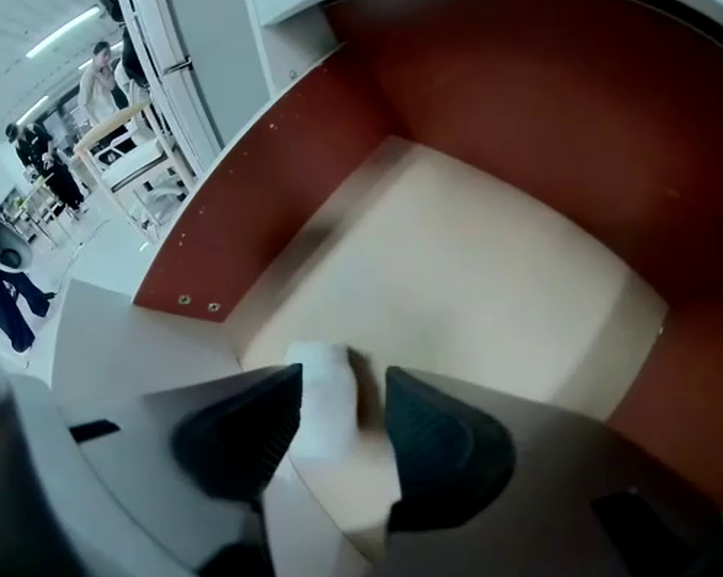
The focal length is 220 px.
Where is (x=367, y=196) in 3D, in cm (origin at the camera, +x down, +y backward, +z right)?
(-7.2, -16.3, 0.5)

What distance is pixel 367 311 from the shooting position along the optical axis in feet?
0.479

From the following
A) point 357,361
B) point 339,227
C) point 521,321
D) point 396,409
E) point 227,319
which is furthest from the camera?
point 227,319

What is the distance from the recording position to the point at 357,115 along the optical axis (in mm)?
136

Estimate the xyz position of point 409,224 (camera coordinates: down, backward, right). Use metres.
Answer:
(-0.044, -0.147, 0.034)

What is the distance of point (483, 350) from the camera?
11.6cm

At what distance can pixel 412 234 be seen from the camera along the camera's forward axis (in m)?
0.145

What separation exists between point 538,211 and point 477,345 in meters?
0.094

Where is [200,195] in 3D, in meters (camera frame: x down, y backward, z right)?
(-0.058, -0.111, -0.104)

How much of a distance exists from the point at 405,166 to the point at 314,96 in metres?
0.086

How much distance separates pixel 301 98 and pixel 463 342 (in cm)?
18.2

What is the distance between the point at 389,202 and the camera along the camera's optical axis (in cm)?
15.6

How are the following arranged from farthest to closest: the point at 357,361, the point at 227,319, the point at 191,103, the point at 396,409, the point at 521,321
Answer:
1. the point at 191,103
2. the point at 227,319
3. the point at 357,361
4. the point at 521,321
5. the point at 396,409

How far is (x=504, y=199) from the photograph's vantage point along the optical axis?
0.125 metres

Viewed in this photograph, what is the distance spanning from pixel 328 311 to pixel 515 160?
161 millimetres

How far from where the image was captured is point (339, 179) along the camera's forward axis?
170mm

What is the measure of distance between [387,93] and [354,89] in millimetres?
26

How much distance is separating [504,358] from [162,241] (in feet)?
0.744

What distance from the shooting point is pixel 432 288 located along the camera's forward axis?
0.134 m

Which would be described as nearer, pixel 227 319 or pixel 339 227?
pixel 339 227

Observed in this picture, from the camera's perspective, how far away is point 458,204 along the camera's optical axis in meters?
0.137

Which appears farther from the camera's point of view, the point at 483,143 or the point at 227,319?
the point at 227,319

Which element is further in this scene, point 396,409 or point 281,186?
point 281,186
